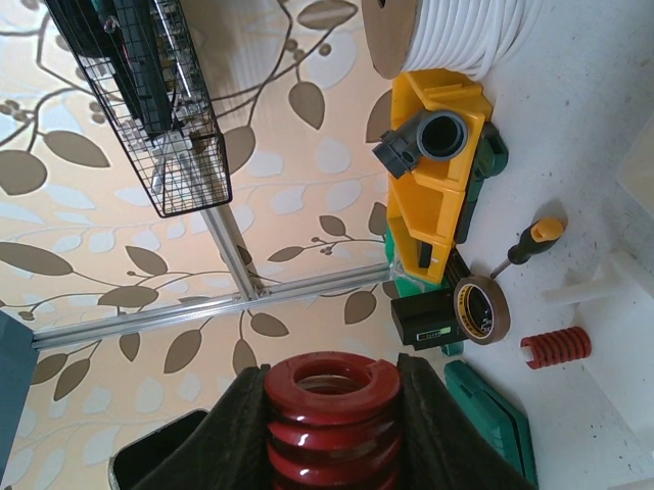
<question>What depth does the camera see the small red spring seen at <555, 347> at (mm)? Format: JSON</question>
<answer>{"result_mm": 353}</answer>
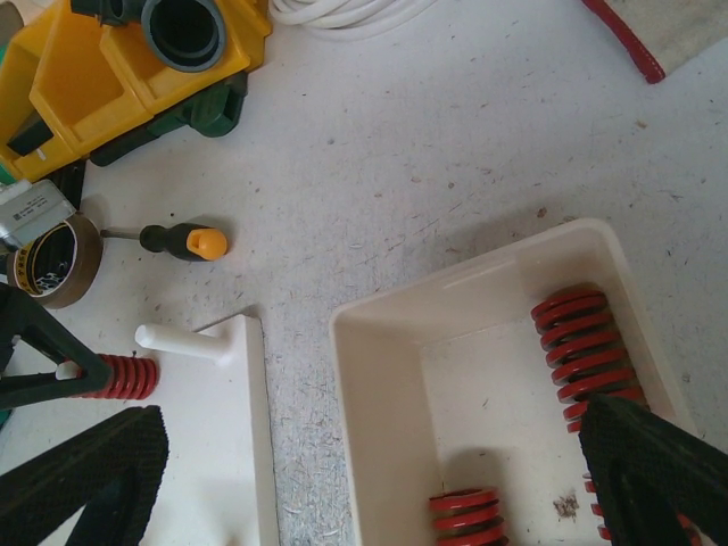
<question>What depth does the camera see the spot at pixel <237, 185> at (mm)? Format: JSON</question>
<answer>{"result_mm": 348}</answer>
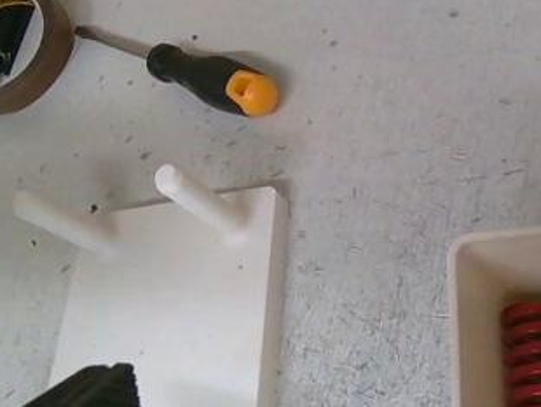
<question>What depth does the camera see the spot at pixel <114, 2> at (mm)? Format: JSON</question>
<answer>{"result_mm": 482}</answer>
